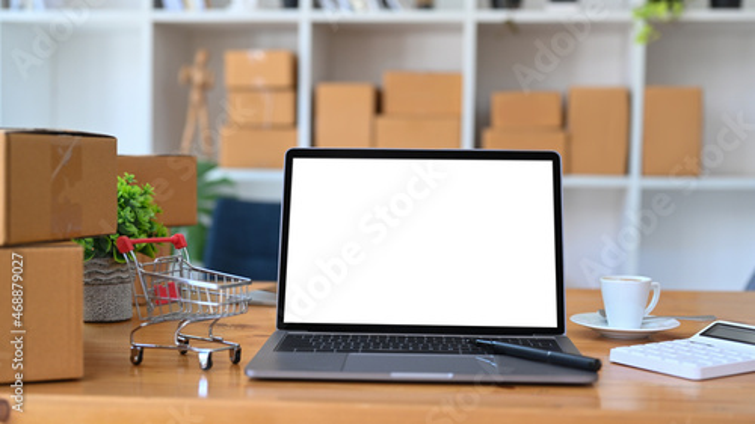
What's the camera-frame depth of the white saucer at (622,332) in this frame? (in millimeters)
1324 millimeters

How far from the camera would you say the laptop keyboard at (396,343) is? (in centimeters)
124.2 centimeters

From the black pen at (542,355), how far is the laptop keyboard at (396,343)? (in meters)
0.161 meters

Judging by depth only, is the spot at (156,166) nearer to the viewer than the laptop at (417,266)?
no

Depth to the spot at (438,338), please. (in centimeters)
126.6 centimeters

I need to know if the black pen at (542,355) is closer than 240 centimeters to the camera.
yes

